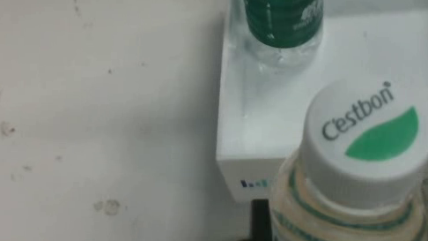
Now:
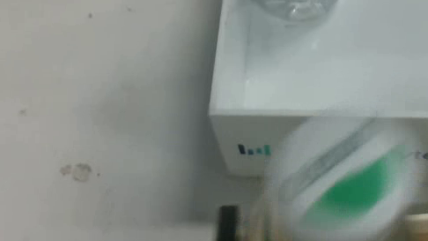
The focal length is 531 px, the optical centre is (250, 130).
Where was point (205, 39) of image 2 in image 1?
[208, 87]
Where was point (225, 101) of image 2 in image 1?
[229, 145]
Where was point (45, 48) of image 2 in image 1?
[72, 101]
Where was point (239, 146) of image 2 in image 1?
[242, 181]
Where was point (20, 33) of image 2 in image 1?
[50, 90]
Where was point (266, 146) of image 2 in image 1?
[263, 180]
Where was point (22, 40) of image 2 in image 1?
[52, 95]
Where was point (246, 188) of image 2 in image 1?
[249, 213]
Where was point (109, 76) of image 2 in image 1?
[129, 123]
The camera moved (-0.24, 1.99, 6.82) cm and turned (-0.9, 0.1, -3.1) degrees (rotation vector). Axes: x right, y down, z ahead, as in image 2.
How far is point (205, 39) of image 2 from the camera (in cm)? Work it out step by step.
In image 1: (208, 87)
Lens distortion: small
Corrected for the turn = (208, 87) rotated by (0.9, -0.1, 3.1) degrees = (210, 76)
Disparity in y = 76 - 39 = 37 px
Pixels from centre = 76 - 130 = -54 px
Depth = (focal length * move down - pixels from centre * move ahead) / disparity = (531 * 1.99 - (-54) * 6.82) / 37 = (1056.69 - (-368.28)) / 37 = 1424.97 / 37 = 38.5 cm
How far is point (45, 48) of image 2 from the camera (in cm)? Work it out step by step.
In image 1: (72, 101)
Lens distortion: small
Corrected for the turn = (72, 101) rotated by (0.9, -0.1, 3.1) degrees = (73, 83)
Disparity in y = 83 - 48 = 35 px
Pixels from centre = 83 - 130 = -47 px
Depth = (focal length * move down - pixels from centre * move ahead) / disparity = (531 * 1.99 - (-47) * 6.82) / 35 = (1056.69 - (-320.54)) / 35 = 1377.23 / 35 = 39.3 cm
